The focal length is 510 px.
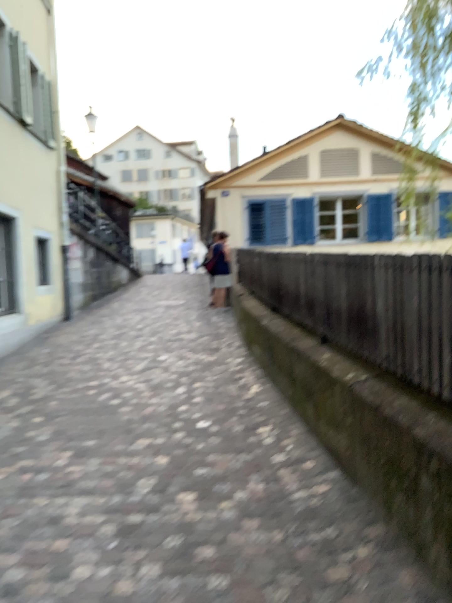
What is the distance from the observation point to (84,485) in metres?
2.89

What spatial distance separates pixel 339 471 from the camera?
9.66ft

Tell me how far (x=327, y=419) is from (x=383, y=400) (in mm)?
873

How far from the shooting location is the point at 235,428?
3738 mm

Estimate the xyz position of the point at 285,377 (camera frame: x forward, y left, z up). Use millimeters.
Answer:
(4473, -529, -724)

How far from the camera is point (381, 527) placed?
235 cm

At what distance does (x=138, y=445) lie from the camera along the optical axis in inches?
136

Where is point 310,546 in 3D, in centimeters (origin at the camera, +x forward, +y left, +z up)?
(230, -39, -114)

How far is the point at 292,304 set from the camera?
181 inches

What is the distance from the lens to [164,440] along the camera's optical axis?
3541mm

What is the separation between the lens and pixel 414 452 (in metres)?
2.10

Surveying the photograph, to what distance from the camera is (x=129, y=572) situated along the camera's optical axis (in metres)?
2.14

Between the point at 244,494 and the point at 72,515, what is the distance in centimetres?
91

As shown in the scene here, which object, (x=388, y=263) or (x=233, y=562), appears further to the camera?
(x=388, y=263)

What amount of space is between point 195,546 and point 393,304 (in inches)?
57.6

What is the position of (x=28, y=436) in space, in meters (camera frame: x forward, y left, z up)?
(3.62, 1.41, -1.01)

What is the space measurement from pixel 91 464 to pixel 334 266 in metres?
1.99

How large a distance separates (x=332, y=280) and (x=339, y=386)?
76 centimetres

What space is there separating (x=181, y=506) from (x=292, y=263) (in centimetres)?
235
